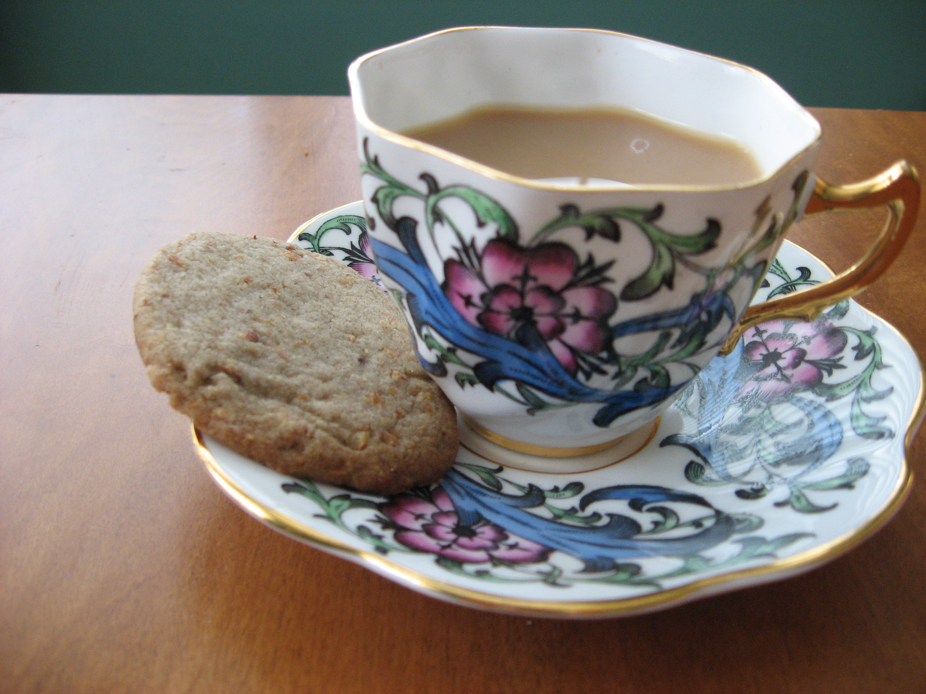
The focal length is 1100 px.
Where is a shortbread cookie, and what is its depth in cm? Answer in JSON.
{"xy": [293, 364], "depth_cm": 20.0}
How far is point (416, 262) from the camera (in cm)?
19.5
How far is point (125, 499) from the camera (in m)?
0.21
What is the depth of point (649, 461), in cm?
21.8
